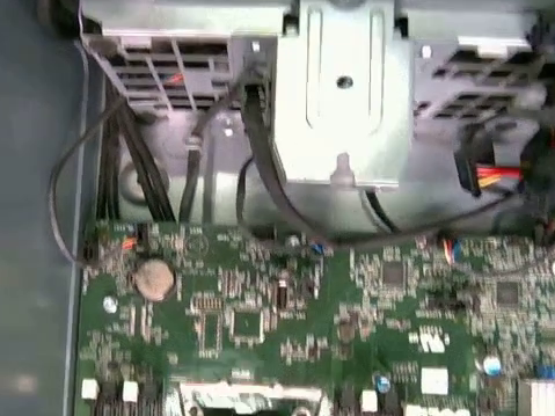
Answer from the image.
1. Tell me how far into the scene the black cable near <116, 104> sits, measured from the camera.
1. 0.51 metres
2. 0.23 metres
2. 0.23 metres
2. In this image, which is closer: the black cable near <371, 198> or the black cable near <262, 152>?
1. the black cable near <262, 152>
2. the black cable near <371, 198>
1. the black cable near <262, 152>
